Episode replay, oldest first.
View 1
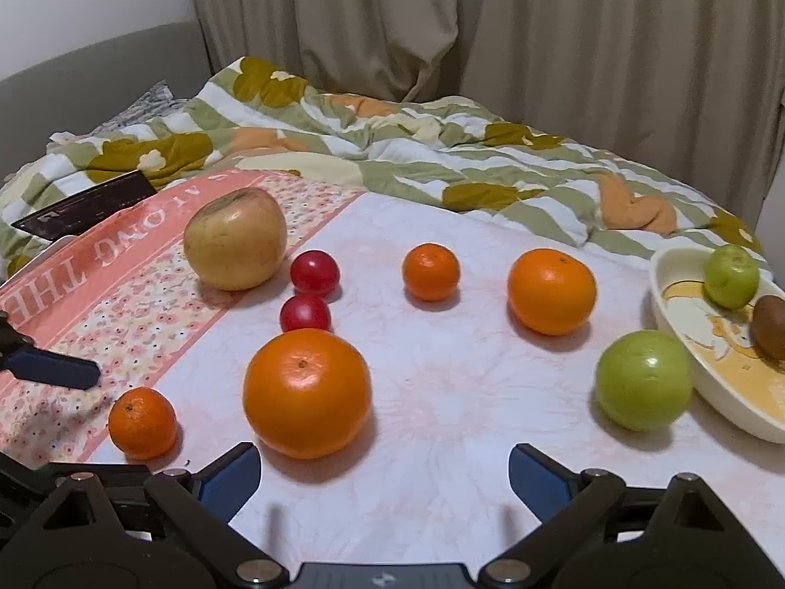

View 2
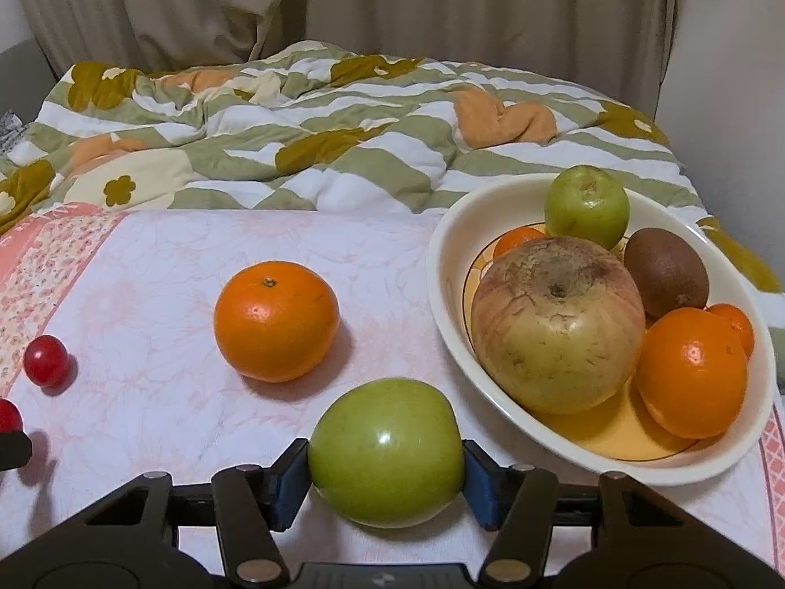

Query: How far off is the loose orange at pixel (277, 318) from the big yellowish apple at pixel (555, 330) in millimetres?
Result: About 109 mm
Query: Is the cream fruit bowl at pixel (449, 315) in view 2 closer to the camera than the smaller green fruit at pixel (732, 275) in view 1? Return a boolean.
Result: True
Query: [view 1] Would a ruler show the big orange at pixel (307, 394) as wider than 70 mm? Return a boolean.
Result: False
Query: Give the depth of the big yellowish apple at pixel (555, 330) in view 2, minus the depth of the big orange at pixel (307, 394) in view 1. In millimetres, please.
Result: -30 mm
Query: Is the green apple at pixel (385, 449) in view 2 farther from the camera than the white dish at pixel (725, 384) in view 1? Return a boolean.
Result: False
